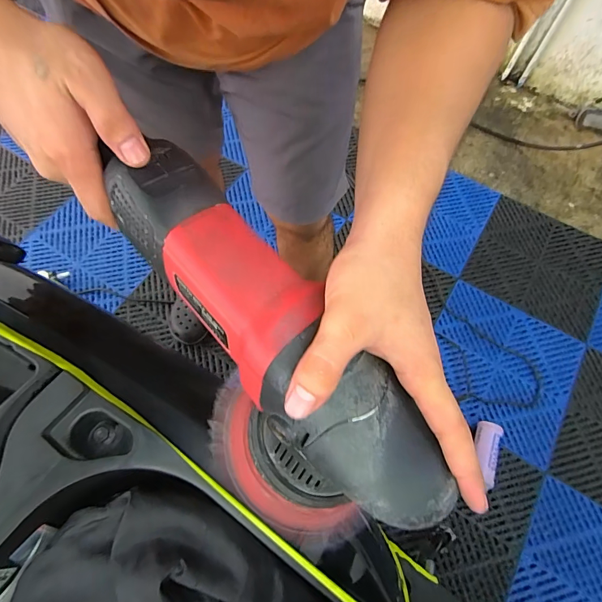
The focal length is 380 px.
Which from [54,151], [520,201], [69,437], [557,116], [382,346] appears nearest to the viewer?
[382,346]

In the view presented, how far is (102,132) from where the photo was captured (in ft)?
0.74

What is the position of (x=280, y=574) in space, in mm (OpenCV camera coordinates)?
(-15, 197, 276)

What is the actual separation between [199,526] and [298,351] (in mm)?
151

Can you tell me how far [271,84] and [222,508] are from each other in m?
0.47

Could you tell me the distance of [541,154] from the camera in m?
1.36

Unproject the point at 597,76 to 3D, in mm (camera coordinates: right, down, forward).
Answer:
(1006, -764, 1298)

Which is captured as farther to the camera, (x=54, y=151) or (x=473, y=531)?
(x=473, y=531)

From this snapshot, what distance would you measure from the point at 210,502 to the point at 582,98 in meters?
1.78

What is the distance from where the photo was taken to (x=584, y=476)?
0.94 meters

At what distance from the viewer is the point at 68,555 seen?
24.6cm

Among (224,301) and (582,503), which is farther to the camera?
(582,503)

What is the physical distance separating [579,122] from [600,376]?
36.67 inches

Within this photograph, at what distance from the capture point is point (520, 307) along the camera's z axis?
1.12 metres

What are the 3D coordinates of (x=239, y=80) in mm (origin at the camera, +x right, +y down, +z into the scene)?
(-78, -281, 486)

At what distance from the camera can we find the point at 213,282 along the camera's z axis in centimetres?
23.3

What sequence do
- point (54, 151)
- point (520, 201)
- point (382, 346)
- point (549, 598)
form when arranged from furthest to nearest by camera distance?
point (520, 201) → point (549, 598) → point (54, 151) → point (382, 346)

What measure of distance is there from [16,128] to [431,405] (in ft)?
0.99

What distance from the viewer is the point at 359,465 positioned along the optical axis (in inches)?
8.34

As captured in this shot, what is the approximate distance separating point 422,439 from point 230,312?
13.6cm

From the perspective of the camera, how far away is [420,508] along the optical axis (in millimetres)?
208

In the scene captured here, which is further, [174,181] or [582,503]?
[582,503]

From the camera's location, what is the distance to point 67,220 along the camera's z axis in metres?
1.21
